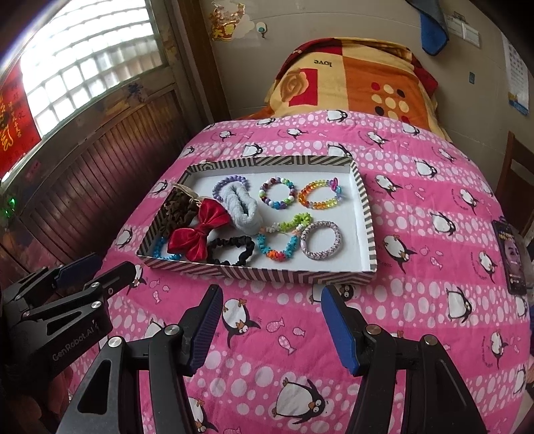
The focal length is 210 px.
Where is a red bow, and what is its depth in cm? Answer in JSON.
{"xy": [190, 240], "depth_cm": 28.2}
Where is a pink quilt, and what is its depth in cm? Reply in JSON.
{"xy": [440, 282], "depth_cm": 20.2}
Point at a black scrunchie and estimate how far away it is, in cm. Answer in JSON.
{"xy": [238, 241], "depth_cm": 28.3}
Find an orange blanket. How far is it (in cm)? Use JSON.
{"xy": [367, 75], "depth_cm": 41.3}
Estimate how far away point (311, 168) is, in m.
0.361
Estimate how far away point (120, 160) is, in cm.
43.4
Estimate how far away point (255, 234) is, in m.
0.295
